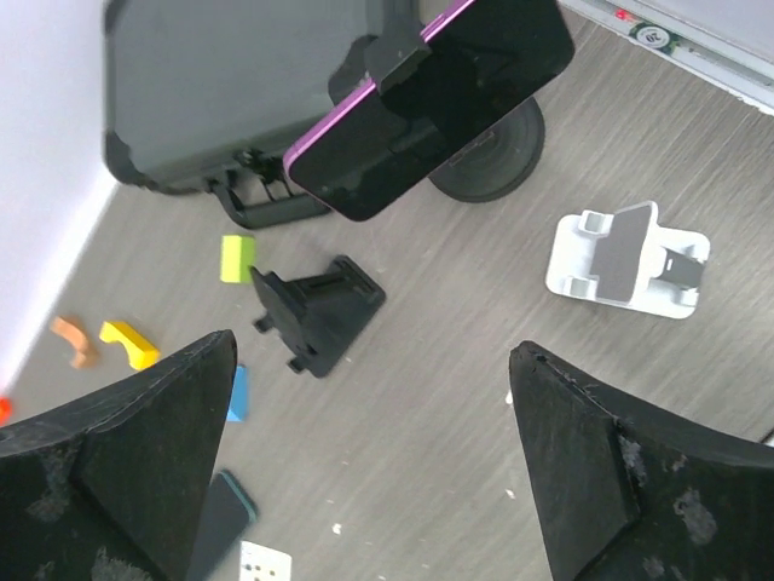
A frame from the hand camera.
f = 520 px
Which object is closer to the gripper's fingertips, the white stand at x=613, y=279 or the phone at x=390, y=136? The phone.
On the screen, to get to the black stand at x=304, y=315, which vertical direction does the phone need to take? Down.
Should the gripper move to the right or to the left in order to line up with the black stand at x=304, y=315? Left.
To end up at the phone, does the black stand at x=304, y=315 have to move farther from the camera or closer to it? Closer.
